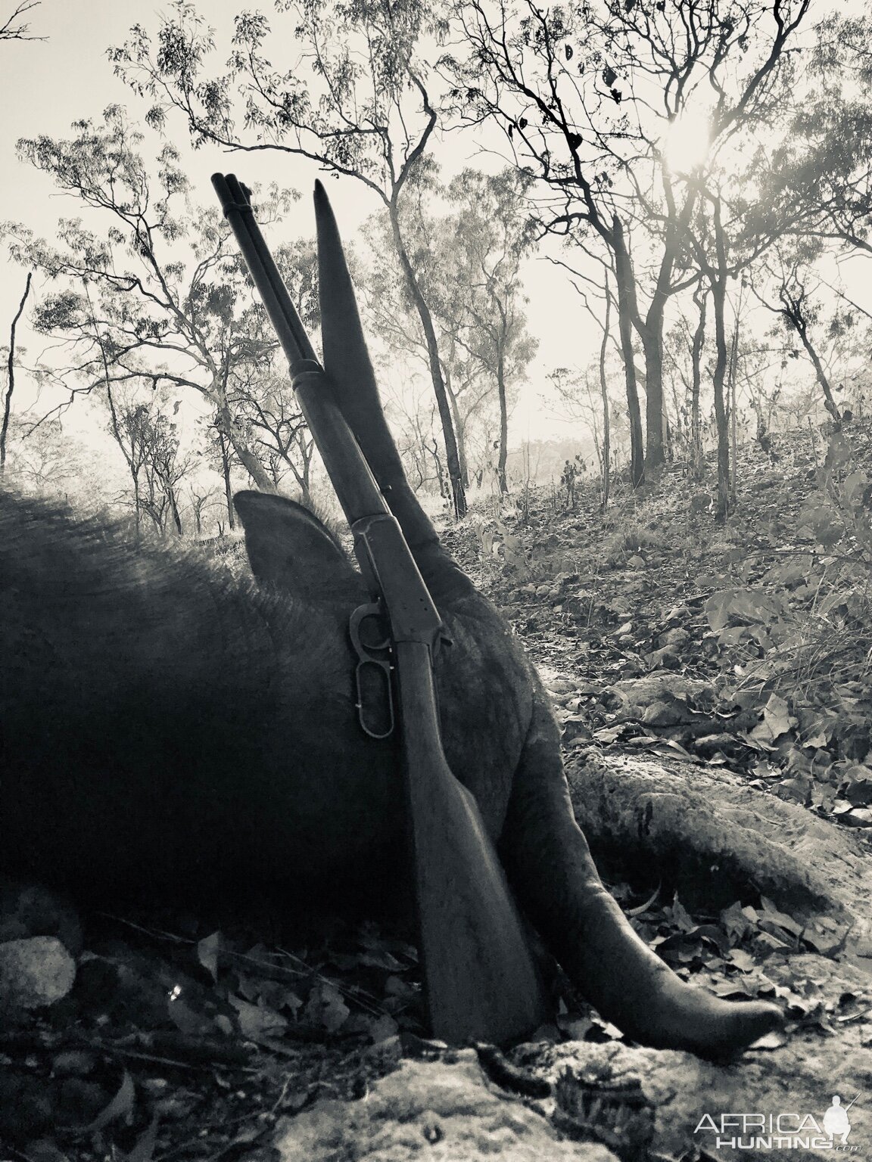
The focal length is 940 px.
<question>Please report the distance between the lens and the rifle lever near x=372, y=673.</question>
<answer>0.97 m.</answer>
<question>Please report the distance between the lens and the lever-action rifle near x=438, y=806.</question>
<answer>0.93 m.</answer>
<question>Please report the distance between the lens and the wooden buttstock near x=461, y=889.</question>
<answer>0.91 m.</answer>
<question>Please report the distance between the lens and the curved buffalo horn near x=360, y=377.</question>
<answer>1.23 m.</answer>
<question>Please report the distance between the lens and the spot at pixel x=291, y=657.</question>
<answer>0.93 m.</answer>
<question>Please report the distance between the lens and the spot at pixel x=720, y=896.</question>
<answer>1.23 m.</answer>
